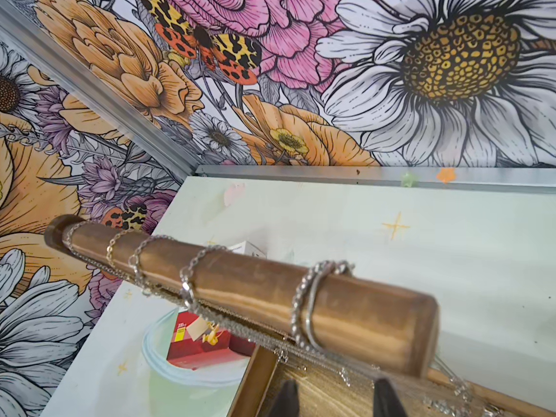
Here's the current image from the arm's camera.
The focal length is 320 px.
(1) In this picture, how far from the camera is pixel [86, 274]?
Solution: Depth: 0.704m.
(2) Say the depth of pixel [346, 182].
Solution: Around 0.455m.
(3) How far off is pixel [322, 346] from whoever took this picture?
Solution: 0.083m.
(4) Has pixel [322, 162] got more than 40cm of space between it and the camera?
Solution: yes
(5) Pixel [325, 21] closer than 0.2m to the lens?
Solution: no
